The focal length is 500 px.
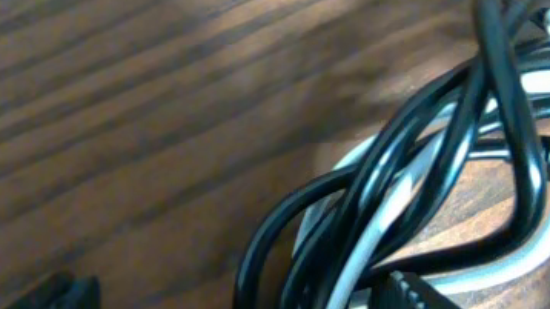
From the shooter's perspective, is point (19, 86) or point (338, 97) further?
point (338, 97)

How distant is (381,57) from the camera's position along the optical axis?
0.377 feet

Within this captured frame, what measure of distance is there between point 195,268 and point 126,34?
0.050 metres

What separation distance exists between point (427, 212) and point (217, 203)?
0.041 m

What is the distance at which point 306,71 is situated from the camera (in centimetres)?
10.9

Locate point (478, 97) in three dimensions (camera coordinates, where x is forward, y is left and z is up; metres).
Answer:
(0.087, -0.034, 0.010)

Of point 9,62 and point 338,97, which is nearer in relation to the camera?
point 9,62

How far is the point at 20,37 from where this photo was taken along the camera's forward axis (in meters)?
0.091

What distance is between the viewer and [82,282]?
95 mm

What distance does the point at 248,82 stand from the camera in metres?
0.106

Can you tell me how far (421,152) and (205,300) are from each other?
0.052 metres

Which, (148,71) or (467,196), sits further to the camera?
(467,196)

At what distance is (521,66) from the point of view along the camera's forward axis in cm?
9.9

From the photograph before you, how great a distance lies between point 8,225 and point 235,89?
0.052 meters

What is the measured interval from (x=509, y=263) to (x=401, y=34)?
0.054 m

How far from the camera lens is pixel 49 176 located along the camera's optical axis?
0.094 m

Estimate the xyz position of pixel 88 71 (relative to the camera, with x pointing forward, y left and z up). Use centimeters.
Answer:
(9.5, 3.7, 1.6)

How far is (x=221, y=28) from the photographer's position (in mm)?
103

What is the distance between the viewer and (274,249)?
0.108 metres

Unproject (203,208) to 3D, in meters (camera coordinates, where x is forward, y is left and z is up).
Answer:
(0.104, 0.015, -0.011)
